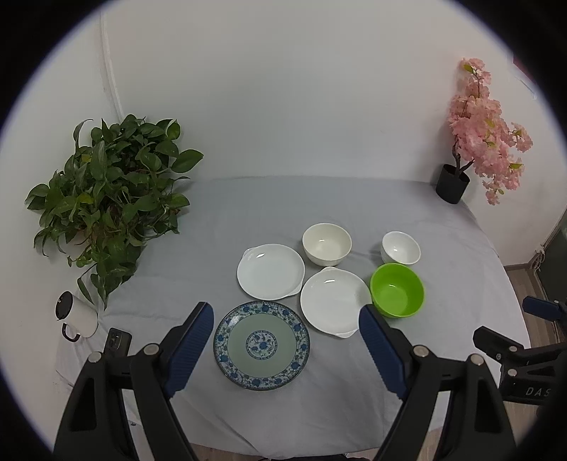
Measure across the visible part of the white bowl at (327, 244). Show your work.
Physical span ≈ 11.1 cm
Opposite edges: (310, 227), (342, 259)
Span in pixels = √((342 − 310)² + (259 − 227)²) = 45 px
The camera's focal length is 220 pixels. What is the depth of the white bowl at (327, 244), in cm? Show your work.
Depth = focal length × physical span / span in pixels = 220 × 11.1 / 45 = 54.3 cm
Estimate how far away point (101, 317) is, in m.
0.399
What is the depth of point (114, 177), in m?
0.412
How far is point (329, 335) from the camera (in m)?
0.385
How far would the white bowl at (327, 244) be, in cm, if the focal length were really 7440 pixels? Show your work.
Depth = focal length × physical span / span in pixels = 7440 × 11.1 / 45 = 1835.2 cm
